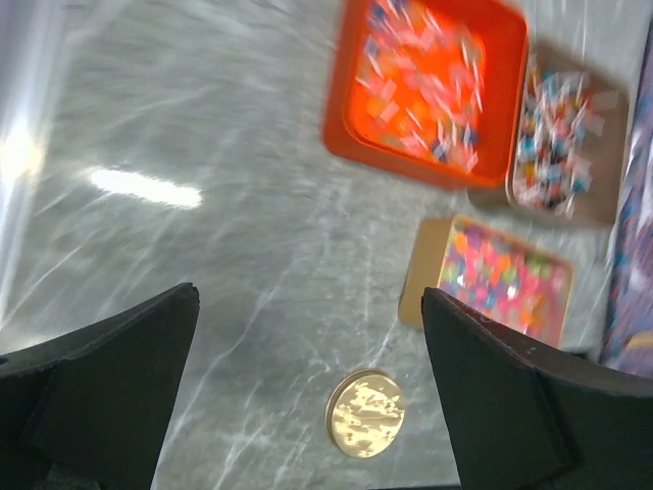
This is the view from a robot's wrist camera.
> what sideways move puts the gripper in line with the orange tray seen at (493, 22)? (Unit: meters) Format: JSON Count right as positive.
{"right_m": 0.180}
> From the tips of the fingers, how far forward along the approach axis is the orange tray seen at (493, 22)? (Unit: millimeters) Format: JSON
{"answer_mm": 373}
